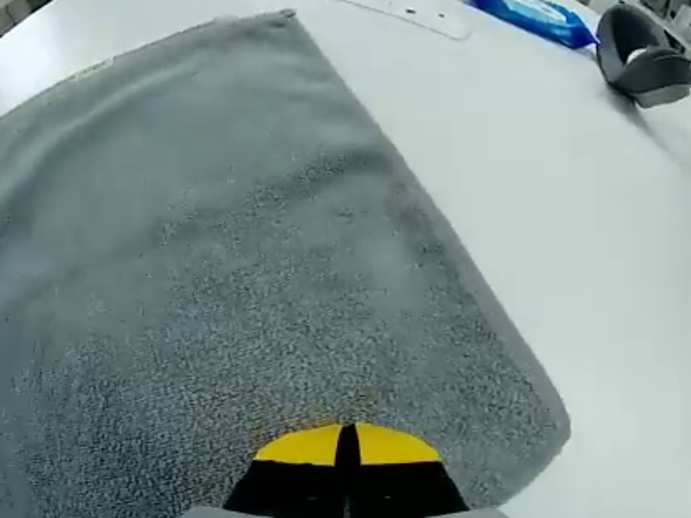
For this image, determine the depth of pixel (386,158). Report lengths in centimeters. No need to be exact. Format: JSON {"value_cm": 18}
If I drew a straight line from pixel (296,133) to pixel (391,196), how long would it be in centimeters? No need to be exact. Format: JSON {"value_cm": 6}
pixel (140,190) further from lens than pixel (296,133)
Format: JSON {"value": false}
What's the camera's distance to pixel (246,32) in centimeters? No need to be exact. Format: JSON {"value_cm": 23}
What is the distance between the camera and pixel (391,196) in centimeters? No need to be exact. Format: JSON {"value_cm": 16}
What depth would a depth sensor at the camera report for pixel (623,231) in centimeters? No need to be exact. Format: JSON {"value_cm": 18}
